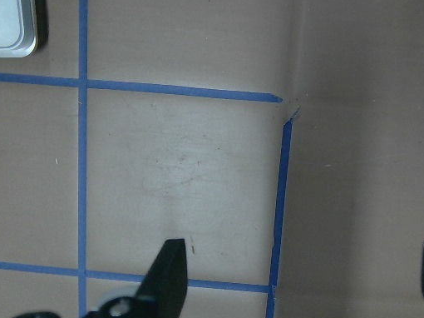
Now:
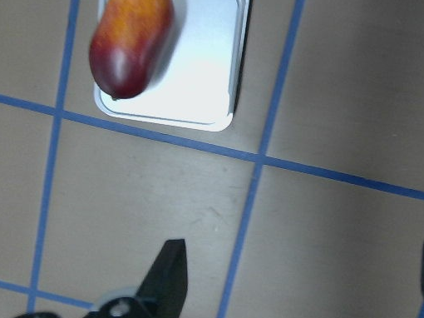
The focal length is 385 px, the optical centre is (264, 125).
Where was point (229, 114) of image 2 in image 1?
[30, 36]
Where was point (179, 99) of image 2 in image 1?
out of view
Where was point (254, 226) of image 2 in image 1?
[92, 152]
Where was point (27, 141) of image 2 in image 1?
out of view
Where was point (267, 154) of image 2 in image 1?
[88, 77]
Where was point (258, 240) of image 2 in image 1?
[99, 166]
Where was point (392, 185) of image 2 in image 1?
[217, 89]
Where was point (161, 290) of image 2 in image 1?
on the gripper
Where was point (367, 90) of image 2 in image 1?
out of view
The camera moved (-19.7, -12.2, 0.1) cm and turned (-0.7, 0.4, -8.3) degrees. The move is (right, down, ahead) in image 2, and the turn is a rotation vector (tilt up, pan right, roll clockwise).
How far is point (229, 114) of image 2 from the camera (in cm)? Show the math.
Same point in image 1: (30, 36)
Lens distortion: small
With the camera's turn undone = (30, 36) rotated by (0.7, -0.4, 8.3) degrees = (41, -3)
Parallax in x = 41 - 229 = -188 px
Pixels from centre = 41 - 264 = -223 px
Depth = (focal length * move right - pixels from centre * move ahead) / parallax = (385 * (-19.7) - (-223) * 0.1) / (-188) = (-7584.5 - (-22.3)) / (-188) = -7562.2 / (-188) = 40.2 cm
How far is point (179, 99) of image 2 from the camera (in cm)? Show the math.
Same point in image 1: out of view, so can't triangulate
Depth by eye ~ 39.6 cm
